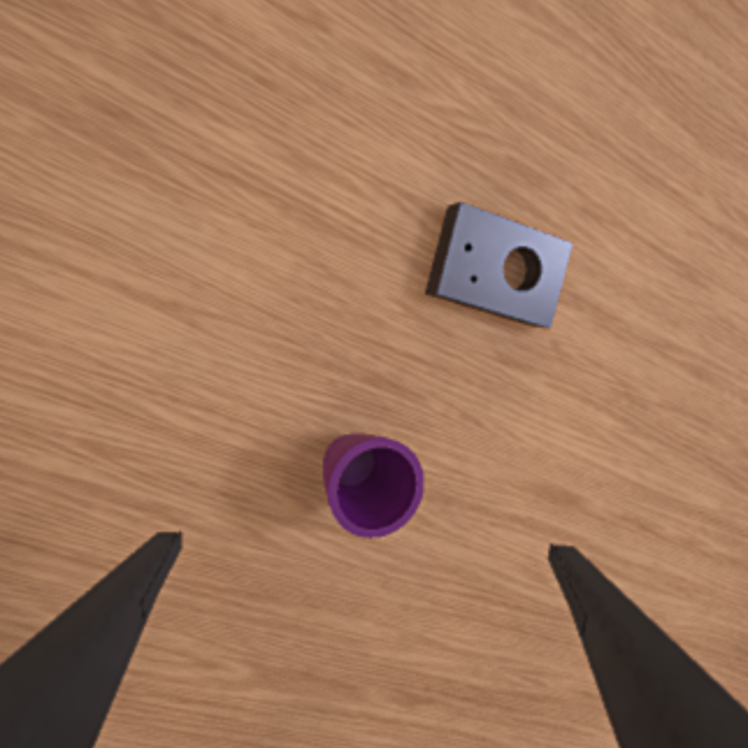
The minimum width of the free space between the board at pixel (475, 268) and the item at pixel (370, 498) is 0.076 m.
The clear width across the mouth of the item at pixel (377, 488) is 0.037 m.
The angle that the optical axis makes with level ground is 69°.
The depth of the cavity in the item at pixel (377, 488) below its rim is 0.038 m.
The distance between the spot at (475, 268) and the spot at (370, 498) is 0.127 m.
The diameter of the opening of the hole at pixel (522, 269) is 0.024 m.
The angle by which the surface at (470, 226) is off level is 1°.
